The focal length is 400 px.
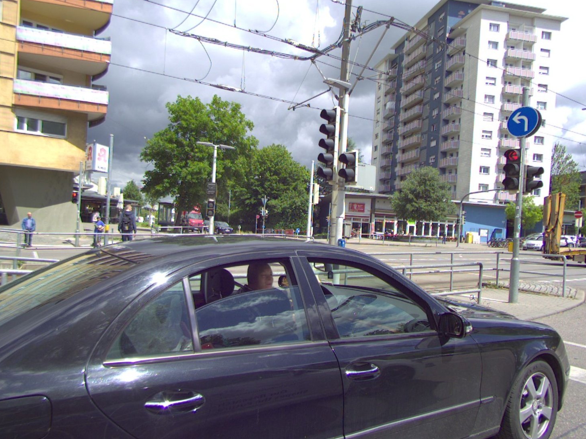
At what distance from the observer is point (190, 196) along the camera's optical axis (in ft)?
102

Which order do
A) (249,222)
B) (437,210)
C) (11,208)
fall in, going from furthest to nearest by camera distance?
(249,222) > (437,210) > (11,208)

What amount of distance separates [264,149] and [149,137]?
36.6m

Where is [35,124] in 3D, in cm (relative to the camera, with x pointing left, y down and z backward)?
(1451, -518, -2159)

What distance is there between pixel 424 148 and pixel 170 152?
191 ft

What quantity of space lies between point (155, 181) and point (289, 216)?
103ft

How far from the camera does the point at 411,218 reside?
60.4 meters

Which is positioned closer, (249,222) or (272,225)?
(272,225)

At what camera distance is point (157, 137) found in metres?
28.2

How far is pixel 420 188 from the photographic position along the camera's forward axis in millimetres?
49695

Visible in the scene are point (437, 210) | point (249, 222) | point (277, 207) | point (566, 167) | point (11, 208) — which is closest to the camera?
point (11, 208)

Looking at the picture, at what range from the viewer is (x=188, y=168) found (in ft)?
91.5

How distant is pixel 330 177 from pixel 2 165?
892 inches

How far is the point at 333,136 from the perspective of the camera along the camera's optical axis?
24.9ft

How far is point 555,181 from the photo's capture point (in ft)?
272

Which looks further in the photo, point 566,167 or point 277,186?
point 566,167

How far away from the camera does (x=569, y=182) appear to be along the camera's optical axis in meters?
83.1

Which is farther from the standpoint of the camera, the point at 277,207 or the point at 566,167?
the point at 566,167

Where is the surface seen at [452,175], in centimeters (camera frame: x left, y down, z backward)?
(-2682, -718, -6902)

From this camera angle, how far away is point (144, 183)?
30.1m

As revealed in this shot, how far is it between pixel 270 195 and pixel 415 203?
74.4 feet

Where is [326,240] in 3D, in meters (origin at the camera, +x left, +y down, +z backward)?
(-0.19, 0.12, -2.32)

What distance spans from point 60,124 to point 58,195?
415cm
